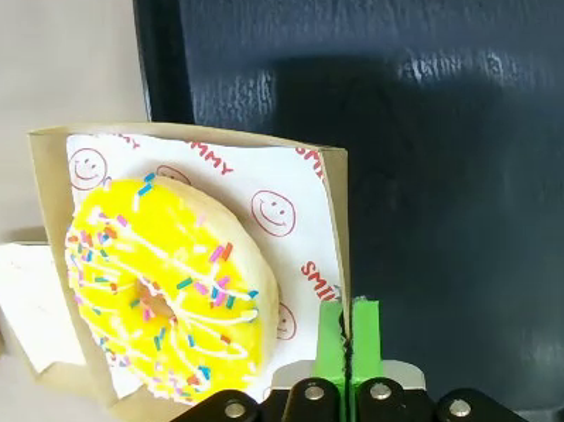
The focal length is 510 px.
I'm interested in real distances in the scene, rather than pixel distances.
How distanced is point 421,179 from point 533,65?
3.68 inches

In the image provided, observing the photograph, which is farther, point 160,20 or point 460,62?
point 160,20

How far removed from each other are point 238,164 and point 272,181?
1.2 centimetres

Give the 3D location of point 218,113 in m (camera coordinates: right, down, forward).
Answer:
(-0.041, -0.061, 0.317)

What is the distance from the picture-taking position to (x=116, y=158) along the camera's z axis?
0.558 feet

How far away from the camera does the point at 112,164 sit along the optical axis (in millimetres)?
172

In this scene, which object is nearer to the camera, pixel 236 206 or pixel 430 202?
pixel 236 206

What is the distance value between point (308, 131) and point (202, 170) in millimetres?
153

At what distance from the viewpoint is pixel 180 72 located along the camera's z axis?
0.312 metres

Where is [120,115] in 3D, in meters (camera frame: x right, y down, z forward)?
(-0.114, -0.066, 0.345)

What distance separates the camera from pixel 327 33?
0.281 meters

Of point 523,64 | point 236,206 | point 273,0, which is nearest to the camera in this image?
point 236,206

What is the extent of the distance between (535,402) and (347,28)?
0.286 m

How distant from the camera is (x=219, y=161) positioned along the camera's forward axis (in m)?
0.157

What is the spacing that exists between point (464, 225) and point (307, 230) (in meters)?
0.172

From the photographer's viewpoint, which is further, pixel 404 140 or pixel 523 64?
pixel 404 140

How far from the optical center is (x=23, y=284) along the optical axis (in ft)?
1.344

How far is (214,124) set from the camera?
1.051 ft

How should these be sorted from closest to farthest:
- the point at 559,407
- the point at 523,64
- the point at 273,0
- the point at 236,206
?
the point at 236,206 → the point at 523,64 → the point at 273,0 → the point at 559,407

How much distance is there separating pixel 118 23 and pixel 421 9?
0.201 m

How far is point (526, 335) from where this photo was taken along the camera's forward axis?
30.4 centimetres

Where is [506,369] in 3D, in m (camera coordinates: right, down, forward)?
(0.151, 0.110, 0.316)

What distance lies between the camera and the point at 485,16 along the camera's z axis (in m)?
0.252
